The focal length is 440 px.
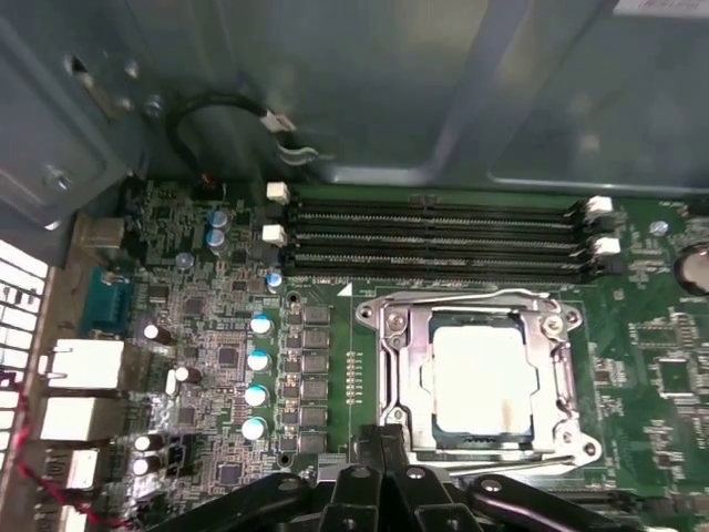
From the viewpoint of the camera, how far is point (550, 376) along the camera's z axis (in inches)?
7.23

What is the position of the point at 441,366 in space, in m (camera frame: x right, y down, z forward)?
(0.036, 0.039, 0.181)

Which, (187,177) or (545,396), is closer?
(545,396)

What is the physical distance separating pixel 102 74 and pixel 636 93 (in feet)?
0.578

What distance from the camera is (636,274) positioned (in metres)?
0.208

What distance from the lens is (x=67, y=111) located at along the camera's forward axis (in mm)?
121

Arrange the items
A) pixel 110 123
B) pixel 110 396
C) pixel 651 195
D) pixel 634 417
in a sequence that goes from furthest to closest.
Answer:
1. pixel 651 195
2. pixel 634 417
3. pixel 110 396
4. pixel 110 123

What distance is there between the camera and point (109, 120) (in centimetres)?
13.8

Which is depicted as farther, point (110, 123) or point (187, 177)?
point (187, 177)

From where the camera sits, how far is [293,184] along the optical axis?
0.211m

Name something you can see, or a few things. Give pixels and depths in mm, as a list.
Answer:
- socket (479, 376): 180 mm

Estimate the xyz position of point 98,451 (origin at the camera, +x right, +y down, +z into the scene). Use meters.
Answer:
(-0.092, 0.065, 0.157)

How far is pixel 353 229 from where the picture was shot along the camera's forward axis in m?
0.203

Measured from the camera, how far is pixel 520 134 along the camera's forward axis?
0.176 metres

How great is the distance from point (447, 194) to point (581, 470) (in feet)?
0.436

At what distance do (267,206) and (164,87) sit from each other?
0.059 meters

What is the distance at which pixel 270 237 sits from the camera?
182 mm

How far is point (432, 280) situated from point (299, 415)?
8.2 centimetres
